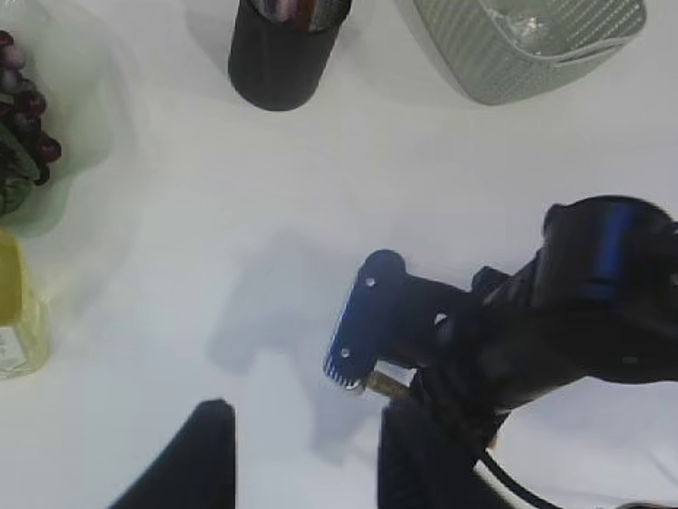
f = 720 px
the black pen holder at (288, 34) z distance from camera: 52.0 centimeters
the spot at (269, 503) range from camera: 49.4 centimeters
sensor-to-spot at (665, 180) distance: 68.3 centimeters
